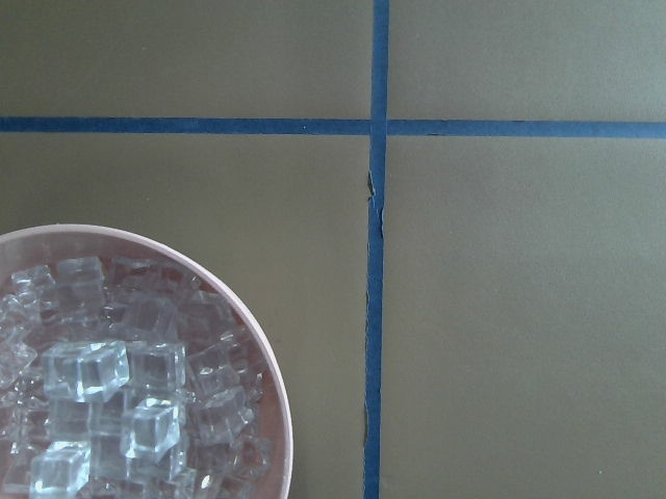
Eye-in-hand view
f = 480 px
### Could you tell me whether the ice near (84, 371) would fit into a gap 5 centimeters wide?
Yes

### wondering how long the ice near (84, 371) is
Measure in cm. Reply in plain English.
Physically, the ice near (84, 371) is about 4.8 centimeters in length.

